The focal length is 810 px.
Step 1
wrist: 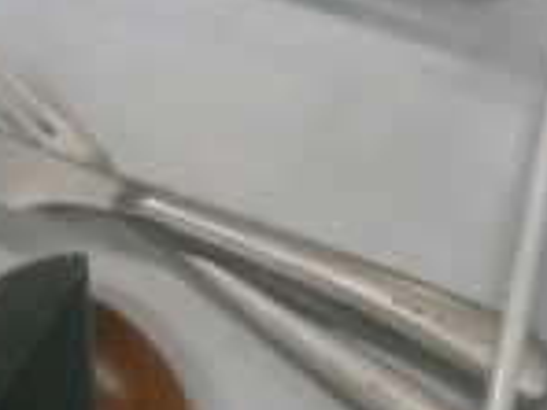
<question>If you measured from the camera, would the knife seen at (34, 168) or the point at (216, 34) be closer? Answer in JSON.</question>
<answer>{"value": "knife seen at (34, 168)"}</answer>
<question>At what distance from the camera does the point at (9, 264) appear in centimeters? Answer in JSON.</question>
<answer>{"value_cm": 21.9}</answer>
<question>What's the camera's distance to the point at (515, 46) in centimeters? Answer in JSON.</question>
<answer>{"value_cm": 22.7}</answer>
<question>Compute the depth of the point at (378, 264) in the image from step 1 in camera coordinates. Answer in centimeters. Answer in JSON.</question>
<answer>{"value_cm": 19.3}</answer>
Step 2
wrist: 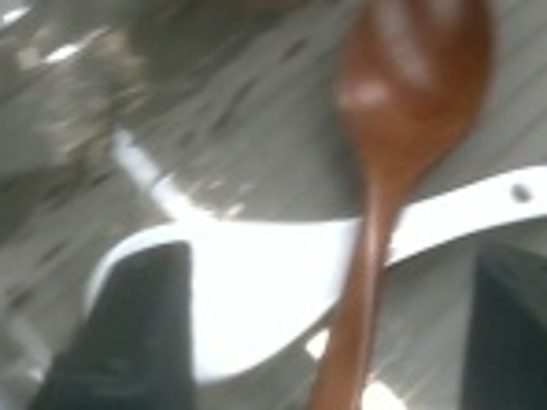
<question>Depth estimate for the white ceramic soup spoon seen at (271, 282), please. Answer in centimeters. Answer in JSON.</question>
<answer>{"value_cm": 20.0}</answer>
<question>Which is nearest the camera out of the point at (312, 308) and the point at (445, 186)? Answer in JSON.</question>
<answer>{"value": "point at (312, 308)"}</answer>
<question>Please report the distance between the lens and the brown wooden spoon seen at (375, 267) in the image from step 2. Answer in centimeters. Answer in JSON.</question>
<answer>{"value_cm": 20.3}</answer>
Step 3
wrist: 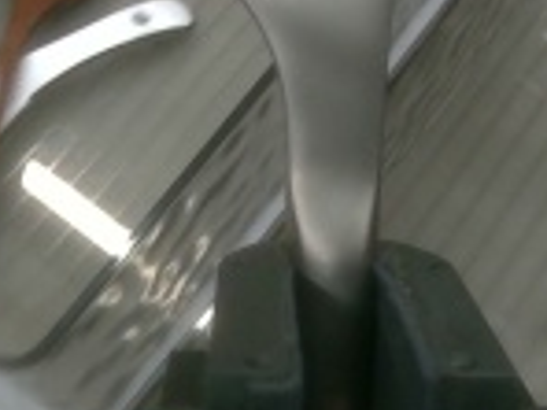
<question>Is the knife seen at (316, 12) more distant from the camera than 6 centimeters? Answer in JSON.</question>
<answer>{"value": true}</answer>
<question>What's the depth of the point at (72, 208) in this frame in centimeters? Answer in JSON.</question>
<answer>{"value_cm": 27.8}</answer>
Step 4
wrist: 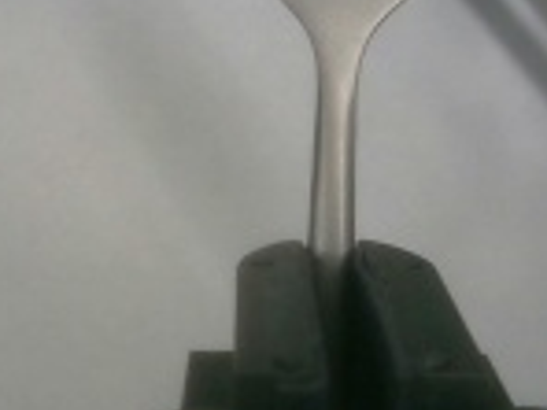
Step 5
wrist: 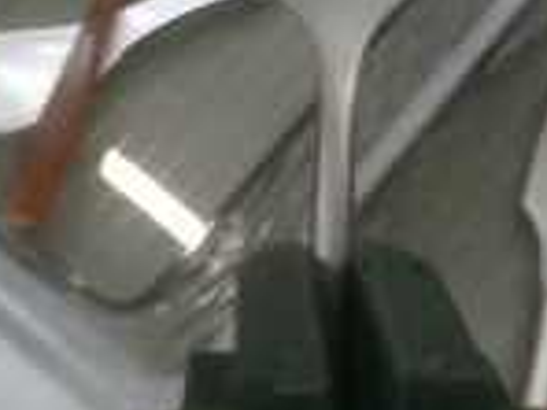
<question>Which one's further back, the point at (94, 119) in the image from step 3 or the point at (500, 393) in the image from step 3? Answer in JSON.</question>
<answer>{"value": "point at (94, 119) in the image from step 3"}</answer>
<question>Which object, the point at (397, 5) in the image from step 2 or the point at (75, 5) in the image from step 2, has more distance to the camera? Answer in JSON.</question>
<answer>{"value": "point at (397, 5) in the image from step 2"}</answer>
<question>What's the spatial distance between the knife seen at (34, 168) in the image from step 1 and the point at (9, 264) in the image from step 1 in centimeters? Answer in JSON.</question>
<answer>{"value_cm": 2.8}</answer>
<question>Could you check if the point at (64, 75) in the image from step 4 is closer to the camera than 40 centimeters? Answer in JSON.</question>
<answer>{"value": true}</answer>
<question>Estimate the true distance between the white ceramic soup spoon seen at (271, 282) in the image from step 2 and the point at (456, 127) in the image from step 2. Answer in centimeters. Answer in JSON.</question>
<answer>{"value_cm": 7.1}</answer>
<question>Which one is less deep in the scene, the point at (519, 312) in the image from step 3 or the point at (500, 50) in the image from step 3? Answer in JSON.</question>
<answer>{"value": "point at (519, 312) in the image from step 3"}</answer>
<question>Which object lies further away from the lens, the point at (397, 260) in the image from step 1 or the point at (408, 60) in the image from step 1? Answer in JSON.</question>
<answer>{"value": "point at (408, 60) in the image from step 1"}</answer>
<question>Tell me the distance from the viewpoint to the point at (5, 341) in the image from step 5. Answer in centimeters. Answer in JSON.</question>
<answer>{"value_cm": 26.0}</answer>
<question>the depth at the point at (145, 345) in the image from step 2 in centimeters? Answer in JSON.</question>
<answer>{"value_cm": 8.0}</answer>
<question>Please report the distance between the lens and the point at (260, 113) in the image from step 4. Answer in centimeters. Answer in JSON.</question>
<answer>{"value_cm": 19.2}</answer>
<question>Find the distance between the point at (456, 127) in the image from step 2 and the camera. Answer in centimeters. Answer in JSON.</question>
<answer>{"value_cm": 22.7}</answer>
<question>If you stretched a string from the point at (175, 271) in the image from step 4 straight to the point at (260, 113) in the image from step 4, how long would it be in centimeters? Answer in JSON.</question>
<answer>{"value_cm": 4.3}</answer>
